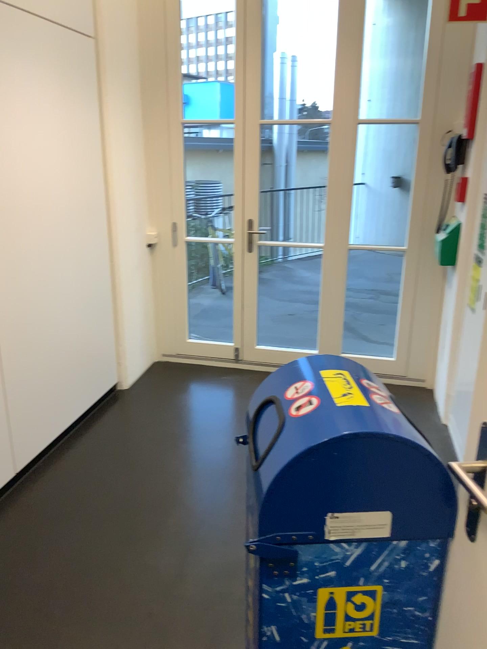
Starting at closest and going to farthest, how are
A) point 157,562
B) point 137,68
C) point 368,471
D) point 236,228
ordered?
point 368,471
point 157,562
point 137,68
point 236,228

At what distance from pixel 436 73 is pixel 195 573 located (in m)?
2.97

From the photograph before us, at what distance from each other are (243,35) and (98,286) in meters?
1.81

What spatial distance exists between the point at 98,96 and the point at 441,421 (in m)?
2.77

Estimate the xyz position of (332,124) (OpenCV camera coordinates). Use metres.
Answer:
(0.57, -1.22, 3.40)

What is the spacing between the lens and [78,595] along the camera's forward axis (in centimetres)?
195

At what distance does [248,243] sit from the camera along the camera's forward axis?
373cm

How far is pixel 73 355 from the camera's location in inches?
120

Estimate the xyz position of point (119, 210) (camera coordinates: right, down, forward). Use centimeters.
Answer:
(-78, -67, 339)

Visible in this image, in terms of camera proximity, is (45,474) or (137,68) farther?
(137,68)

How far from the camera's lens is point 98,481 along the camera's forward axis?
8.57ft

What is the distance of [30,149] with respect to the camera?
8.13 ft

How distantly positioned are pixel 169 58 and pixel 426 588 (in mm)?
3429

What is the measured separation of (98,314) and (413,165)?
2.16 metres

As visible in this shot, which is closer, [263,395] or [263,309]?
[263,395]

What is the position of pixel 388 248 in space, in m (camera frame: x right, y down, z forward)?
(0.96, -0.45, 3.55)

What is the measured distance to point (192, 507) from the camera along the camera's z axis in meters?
2.44

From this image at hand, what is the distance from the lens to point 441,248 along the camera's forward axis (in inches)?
132

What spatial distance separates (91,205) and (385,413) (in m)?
2.53

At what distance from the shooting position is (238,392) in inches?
141

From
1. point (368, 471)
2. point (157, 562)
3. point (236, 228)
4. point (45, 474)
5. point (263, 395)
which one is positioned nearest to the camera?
point (368, 471)

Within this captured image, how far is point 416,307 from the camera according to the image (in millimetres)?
3588
